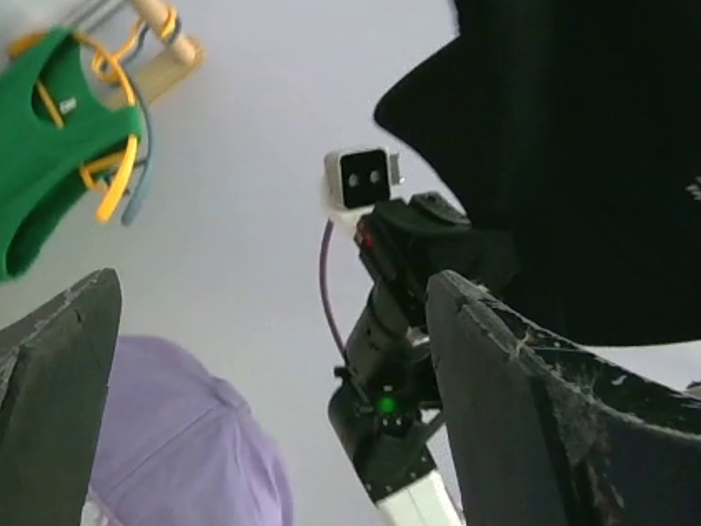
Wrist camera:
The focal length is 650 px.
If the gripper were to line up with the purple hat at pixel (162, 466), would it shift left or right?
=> Left
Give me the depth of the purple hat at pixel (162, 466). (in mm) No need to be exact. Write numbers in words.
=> Two hundred sixty-five millimetres
